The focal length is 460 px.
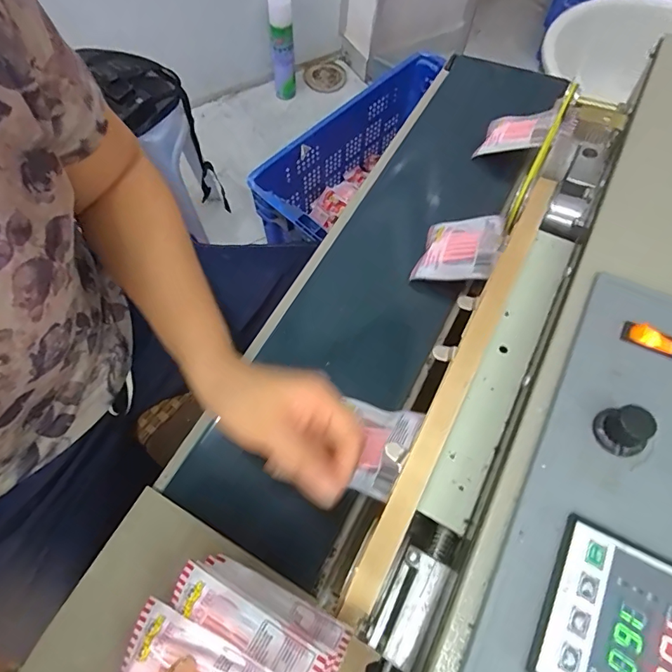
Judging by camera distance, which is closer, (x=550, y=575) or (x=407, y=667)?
(x=550, y=575)

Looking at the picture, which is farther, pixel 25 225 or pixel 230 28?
pixel 230 28

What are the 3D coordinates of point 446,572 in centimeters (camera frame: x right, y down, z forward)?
(6.0, 12.8, 25.5)

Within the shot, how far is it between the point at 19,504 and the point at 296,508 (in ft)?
0.750

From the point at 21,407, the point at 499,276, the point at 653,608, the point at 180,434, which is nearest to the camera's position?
the point at 653,608

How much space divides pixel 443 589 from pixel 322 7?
1.638 m

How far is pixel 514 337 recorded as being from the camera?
30.9 centimetres

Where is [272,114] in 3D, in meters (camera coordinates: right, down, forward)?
(-0.209, -0.729, 1.474)

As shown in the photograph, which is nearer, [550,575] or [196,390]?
[550,575]

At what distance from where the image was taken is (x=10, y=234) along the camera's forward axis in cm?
22.9

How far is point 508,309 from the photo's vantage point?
1.048 ft

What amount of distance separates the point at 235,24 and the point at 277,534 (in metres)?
1.752

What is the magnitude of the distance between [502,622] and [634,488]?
0.092m

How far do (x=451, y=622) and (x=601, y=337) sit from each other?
174 millimetres

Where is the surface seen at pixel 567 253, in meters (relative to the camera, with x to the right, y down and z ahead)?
(0.172, -0.062, 0.342)

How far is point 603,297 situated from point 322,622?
261 millimetres

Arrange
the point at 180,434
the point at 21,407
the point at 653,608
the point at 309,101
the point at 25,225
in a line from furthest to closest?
the point at 309,101 → the point at 180,434 → the point at 21,407 → the point at 25,225 → the point at 653,608

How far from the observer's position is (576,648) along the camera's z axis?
0.202 metres

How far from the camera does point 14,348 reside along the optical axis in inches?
9.74

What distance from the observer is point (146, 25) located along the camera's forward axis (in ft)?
5.339

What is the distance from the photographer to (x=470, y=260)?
0.405m

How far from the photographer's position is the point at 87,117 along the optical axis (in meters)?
0.282

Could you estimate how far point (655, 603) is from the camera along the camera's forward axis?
206 millimetres
